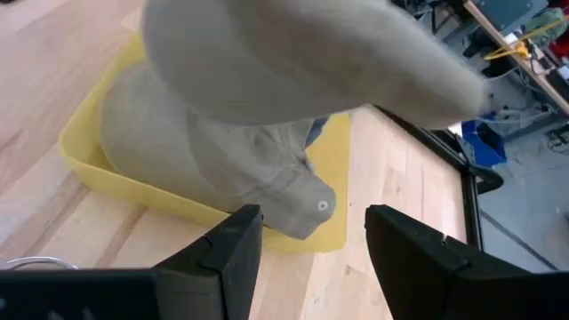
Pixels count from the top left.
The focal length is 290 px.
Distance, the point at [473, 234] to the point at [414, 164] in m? 0.163 m
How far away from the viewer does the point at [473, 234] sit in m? 0.507 m
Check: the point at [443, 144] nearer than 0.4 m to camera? no
